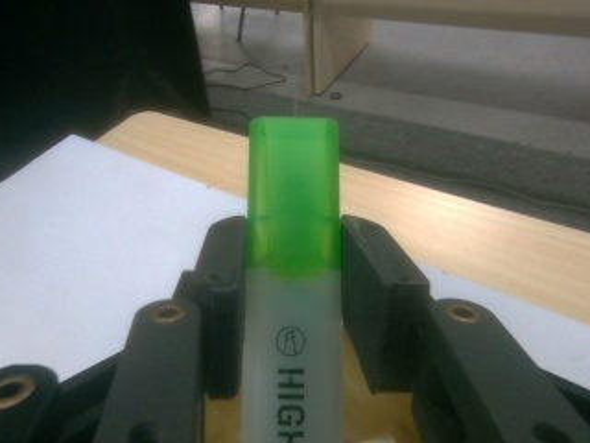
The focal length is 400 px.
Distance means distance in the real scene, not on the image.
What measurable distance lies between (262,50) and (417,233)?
2.048 meters

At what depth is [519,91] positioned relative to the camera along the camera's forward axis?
1.719 metres

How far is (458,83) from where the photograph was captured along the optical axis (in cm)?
178.5

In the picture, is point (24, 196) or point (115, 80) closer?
point (24, 196)

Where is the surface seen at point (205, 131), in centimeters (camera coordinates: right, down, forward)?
(-10.0, -10.0, 44.0)

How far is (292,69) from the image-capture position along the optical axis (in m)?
1.966

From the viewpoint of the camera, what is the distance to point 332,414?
79 millimetres

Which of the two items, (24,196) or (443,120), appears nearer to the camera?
(24,196)

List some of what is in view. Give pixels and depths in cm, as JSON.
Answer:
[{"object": "highlighter", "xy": [292, 268], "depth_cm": 8.2}]

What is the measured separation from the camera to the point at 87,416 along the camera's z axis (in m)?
0.058

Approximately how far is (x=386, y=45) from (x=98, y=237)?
209.6cm

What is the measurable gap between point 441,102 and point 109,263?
1.663 m

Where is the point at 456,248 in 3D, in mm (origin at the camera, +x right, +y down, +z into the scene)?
(120, 20, 311)

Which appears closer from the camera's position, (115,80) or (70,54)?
(70,54)

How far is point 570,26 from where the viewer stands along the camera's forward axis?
1257mm

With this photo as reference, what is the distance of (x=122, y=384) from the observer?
4.9cm

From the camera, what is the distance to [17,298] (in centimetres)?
27.3

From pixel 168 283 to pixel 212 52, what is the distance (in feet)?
7.073
